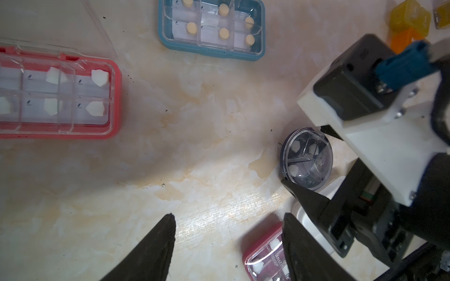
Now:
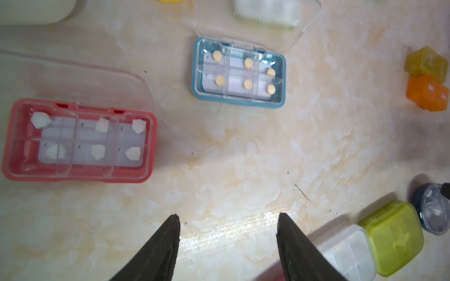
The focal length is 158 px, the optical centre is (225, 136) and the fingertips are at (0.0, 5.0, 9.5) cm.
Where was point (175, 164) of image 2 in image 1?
[147, 122]
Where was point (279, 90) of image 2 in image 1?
[258, 41]
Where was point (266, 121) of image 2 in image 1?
[246, 76]
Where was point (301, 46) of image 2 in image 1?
out of view
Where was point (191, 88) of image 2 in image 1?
[159, 35]
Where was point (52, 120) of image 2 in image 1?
out of view
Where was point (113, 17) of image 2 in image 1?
out of view
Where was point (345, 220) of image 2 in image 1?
[334, 173]
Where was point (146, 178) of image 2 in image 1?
[112, 134]
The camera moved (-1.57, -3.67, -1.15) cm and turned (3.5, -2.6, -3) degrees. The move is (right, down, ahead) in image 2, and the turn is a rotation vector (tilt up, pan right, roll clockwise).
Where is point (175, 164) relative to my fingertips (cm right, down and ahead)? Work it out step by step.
Same point in image 1: (147, 122)
Lens distortion: small, but non-square pixels can throw off triangulation
Estimated depth ≈ 17.5 cm
Right of the camera ≈ -5.6 cm
Down from the camera ≈ 2.8 cm
From the fingertips = (right, down, depth) − fingertips = (-5.6, 2.8, 17.5) − (0.0, 5.0, 9.5) = (-5.6, -2.2, 8.0) cm
Would closing now pinch that exact spot? no
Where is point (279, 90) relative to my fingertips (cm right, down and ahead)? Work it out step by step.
Same point in image 1: (258, 41)
Lens distortion: small
With the camera's turn undone = (258, 41) rotated by (-3.5, 2.6, 3) degrees = (269, 55)
Parallax in y = 55 − 90 = -35 px
Pixels from centre = 55 − 136 = -81 px
Depth = (focal length × move down − pixels from centre × move ahead) ÷ parallax = (158 × (-3.67) − (-81) × (-1.15)) ÷ (-35) = (-579.86 − 93.15) ÷ (-35) = -673.01 ÷ (-35) = 19.2 cm
Right of the camera ≈ 6.5 cm
Down from the camera ≈ -5.3 cm
From the fingertips = (right, down, depth) − fingertips = (6.5, -5.3, 19.2) − (0.0, 5.0, 9.5) = (6.5, -10.3, 9.7) cm
Would closing now pinch that exact spot? no
